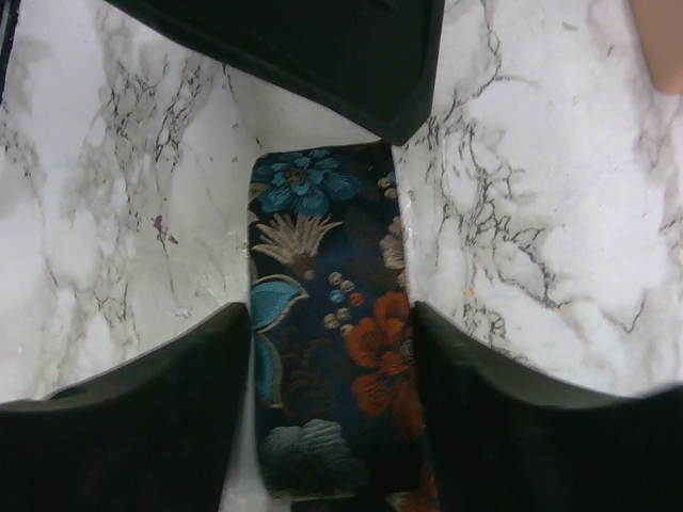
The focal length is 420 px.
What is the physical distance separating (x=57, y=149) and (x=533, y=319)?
201 mm

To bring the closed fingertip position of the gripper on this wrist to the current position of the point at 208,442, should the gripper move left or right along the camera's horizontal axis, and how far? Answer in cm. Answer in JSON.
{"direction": "left", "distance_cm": 2.7}

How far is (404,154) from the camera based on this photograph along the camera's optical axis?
166 mm

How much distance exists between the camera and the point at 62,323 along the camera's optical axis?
156 millimetres

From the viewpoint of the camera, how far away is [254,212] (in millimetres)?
148

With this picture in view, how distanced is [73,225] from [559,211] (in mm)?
191

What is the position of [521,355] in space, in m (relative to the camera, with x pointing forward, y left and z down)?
(0.149, -0.063, 0.035)

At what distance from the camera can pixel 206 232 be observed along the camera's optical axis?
6.38 inches

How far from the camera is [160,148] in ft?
0.56

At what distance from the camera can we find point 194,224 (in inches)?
6.41

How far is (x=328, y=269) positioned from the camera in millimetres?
136

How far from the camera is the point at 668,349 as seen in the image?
0.15 metres

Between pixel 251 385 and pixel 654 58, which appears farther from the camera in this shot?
pixel 654 58

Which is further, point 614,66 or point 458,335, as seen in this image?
point 614,66

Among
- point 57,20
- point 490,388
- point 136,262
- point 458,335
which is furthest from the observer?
point 57,20

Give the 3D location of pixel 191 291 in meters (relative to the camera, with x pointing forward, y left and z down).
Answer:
(0.157, 0.058, 0.012)

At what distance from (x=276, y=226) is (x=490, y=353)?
0.08 meters

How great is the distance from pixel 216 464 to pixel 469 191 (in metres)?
0.13

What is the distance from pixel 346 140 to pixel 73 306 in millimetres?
124

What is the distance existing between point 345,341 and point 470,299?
0.05 m

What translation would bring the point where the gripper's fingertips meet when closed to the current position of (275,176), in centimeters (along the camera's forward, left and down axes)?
(0.4, 1.9, -5.0)

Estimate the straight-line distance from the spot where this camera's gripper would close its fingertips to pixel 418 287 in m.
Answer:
0.04

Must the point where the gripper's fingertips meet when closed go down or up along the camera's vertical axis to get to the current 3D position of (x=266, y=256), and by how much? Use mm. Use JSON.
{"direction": "up", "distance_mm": 20}

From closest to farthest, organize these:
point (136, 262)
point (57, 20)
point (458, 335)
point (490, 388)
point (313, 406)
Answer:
point (490, 388) → point (458, 335) → point (313, 406) → point (136, 262) → point (57, 20)

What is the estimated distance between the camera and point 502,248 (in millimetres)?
157

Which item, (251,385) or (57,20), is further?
(57,20)

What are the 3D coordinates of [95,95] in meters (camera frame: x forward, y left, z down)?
(0.177, 0.106, -0.070)
